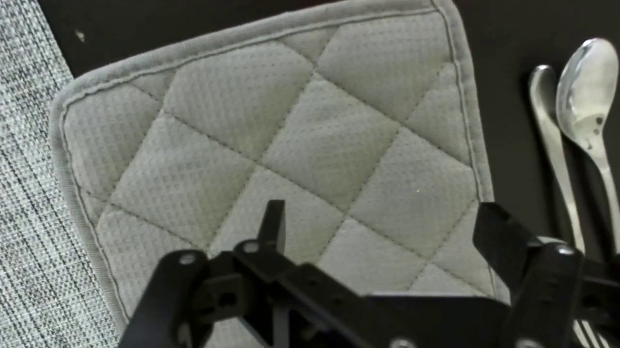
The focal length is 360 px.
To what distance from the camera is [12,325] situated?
0.195 m

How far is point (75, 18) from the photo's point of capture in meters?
0.168

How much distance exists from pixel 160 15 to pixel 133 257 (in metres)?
0.123

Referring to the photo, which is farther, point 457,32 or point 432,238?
point 432,238

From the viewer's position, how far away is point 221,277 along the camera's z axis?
0.360ft

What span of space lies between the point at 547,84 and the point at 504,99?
2.1cm

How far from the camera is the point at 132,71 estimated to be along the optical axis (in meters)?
0.169

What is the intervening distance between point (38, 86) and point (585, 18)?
27.5 centimetres

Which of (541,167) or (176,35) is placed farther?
(541,167)

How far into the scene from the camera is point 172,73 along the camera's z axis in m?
0.171

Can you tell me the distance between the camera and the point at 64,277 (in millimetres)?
191

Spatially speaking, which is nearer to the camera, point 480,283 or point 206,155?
point 206,155

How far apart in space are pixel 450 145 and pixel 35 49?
0.209 meters

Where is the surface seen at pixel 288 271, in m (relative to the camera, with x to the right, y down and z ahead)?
(-0.006, 0.026, 0.096)

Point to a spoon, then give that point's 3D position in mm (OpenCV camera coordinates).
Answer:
(583,96), at (134, -39, 176)

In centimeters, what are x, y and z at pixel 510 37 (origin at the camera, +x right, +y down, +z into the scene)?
(10.2, -7.1, 18.4)

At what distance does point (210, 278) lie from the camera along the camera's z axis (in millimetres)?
108

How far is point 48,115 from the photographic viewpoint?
0.571 ft
